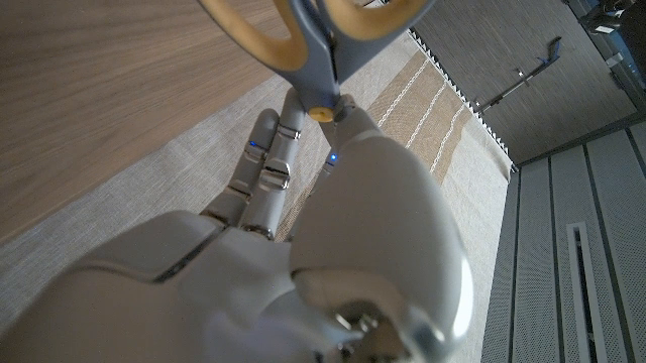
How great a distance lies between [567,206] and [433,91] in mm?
1267

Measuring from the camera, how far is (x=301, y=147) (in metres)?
0.508

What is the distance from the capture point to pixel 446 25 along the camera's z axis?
1.603m

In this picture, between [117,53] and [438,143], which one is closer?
[117,53]

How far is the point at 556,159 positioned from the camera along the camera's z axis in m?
1.657

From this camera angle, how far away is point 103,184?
1.076 feet

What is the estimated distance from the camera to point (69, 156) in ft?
0.822

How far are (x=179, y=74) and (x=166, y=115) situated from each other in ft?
0.228

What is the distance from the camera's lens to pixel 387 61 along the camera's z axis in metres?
0.768

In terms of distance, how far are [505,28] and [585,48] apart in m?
0.458

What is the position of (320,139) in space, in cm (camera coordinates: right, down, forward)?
(-1.6, -11.0, 54.1)

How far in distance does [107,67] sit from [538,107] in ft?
7.458

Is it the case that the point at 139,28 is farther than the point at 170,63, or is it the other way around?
the point at 170,63

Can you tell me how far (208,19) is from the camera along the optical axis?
0.269 m

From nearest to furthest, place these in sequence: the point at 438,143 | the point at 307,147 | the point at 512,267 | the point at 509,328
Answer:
the point at 307,147
the point at 438,143
the point at 509,328
the point at 512,267

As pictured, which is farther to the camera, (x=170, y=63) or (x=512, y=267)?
(x=512, y=267)

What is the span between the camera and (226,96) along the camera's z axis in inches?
17.03

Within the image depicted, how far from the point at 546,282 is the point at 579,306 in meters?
0.152

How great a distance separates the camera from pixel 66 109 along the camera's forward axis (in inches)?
8.31

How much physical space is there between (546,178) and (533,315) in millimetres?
963

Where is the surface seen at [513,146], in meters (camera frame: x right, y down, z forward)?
(1.515, -0.320, 1.829)

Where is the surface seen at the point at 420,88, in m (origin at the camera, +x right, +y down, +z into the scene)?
(0.337, -0.339, 0.814)

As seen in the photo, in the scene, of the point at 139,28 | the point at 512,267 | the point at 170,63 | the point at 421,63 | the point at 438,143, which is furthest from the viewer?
the point at 512,267
